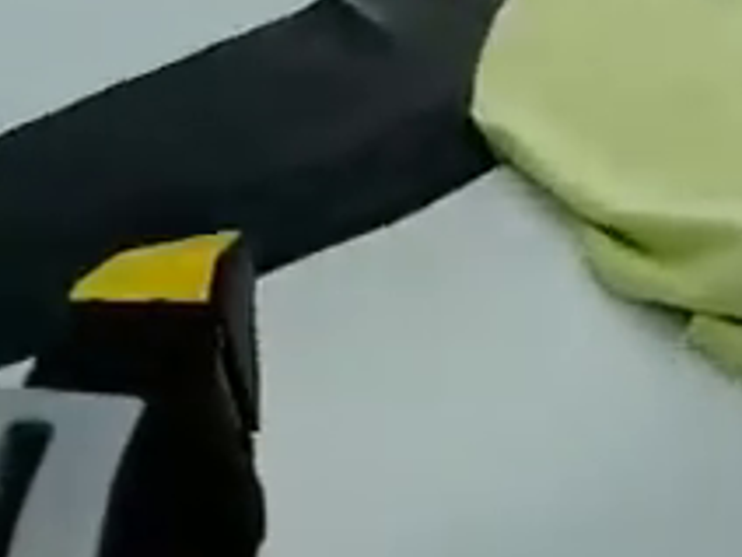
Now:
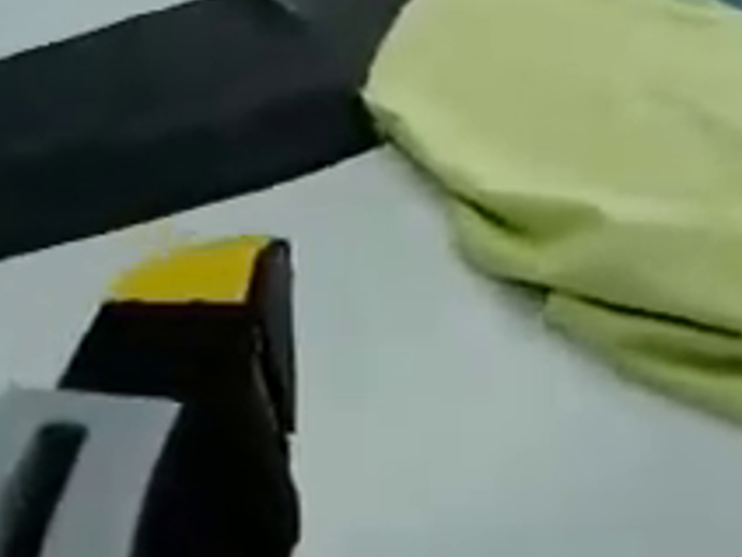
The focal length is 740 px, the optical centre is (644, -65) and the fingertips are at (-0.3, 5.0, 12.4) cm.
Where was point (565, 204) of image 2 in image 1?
[695, 222]
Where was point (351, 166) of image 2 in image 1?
[470, 191]
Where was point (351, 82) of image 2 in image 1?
[457, 100]
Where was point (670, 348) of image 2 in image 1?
out of view
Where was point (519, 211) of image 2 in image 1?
[648, 231]
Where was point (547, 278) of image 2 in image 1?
[686, 300]
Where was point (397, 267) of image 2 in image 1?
[523, 294]
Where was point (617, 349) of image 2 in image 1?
out of view
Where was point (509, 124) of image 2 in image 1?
[619, 134]
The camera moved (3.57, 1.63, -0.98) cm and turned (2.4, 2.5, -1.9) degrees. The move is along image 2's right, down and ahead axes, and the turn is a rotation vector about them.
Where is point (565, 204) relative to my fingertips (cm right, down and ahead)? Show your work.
In image 1: (695, 222)
Lens distortion: too large to triangulate
Depth ≈ 27.4 cm
Right of the camera ≈ -3.1 cm
Down from the camera ≈ 10.5 cm
From the fingertips = (right, down, depth) − fingertips = (-3.1, 10.5, 27.4) − (-0.3, 5.0, 12.4) = (-2.8, 5.5, 15.0) cm
Is that point where the fingertips would close? no
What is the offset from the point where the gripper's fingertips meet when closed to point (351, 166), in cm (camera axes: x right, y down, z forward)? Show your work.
In image 1: (470, 191)
Lens distortion: too large to triangulate
Depth ≈ 28.6 cm
Right of the camera ≈ -12.5 cm
Down from the camera ≈ 9.8 cm
From the fingertips = (right, down, depth) − fingertips = (-12.5, 9.8, 28.6) − (-0.3, 5.0, 12.4) = (-12.2, 4.8, 16.2) cm
Is that point where the fingertips would close? no
